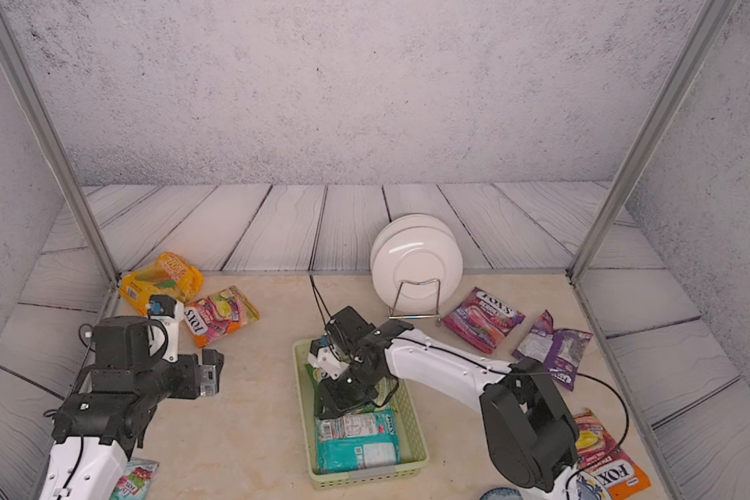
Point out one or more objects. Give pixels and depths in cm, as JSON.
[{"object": "pink yellow Fox's candy bag", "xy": [208, 318], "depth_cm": 112.1}, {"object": "pink Fox's berries candy bag", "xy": [481, 320], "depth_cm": 111.0}, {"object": "yellow orange candy bag", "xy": [171, 276], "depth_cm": 117.4}, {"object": "white plate", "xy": [416, 259], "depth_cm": 104.0}]
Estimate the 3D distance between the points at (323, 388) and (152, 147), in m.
0.610
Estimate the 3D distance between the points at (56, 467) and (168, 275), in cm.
74.0
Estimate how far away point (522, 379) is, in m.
0.592
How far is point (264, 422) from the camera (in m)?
0.978
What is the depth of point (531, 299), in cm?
120.3
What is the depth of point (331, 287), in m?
1.213
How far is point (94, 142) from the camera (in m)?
1.002
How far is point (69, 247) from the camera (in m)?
1.093
